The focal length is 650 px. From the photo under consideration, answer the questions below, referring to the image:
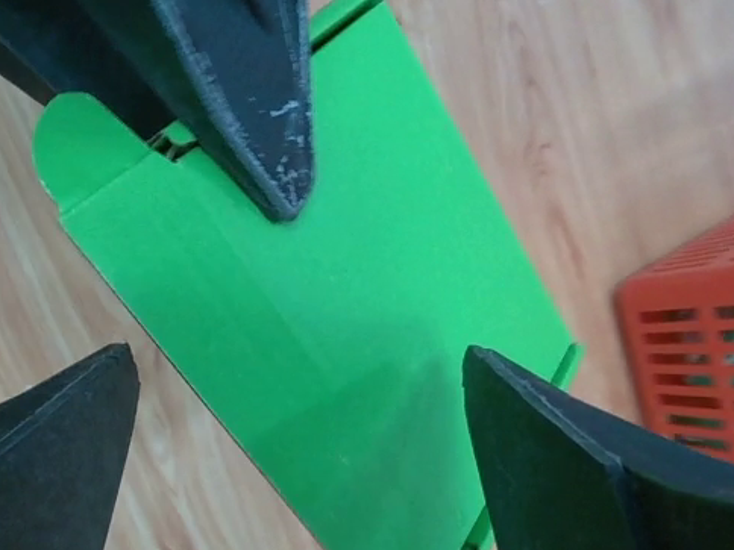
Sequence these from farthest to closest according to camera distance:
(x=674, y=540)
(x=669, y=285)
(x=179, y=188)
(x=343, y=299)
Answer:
(x=669, y=285), (x=343, y=299), (x=179, y=188), (x=674, y=540)

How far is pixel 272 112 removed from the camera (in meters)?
0.119

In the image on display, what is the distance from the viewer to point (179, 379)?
265mm

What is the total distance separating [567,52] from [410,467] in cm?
36.9

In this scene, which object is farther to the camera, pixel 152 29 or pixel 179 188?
pixel 179 188

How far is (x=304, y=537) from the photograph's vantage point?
0.297 m

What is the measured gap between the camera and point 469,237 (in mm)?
173

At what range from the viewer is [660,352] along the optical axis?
432 millimetres

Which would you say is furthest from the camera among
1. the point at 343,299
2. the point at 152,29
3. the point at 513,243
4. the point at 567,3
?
the point at 567,3

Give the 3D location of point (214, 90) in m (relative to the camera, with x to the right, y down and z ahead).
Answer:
(-0.025, -0.030, 0.104)

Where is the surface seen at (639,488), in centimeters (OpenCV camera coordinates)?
(3.0, 2.4, 7.4)

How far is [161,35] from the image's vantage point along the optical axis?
0.312 ft

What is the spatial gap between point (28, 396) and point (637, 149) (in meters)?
0.470

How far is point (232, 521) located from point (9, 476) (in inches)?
8.30

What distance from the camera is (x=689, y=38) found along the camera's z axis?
1.783 ft

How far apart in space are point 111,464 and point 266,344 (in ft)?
0.125

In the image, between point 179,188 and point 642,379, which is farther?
point 642,379

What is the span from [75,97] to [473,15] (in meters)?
0.324

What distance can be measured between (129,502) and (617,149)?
39.1 cm

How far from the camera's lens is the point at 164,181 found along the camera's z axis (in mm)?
115

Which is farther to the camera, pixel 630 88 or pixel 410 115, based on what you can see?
pixel 630 88

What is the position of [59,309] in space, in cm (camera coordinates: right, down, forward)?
(-11.7, 1.3, 23.7)

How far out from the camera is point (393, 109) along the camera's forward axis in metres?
0.158
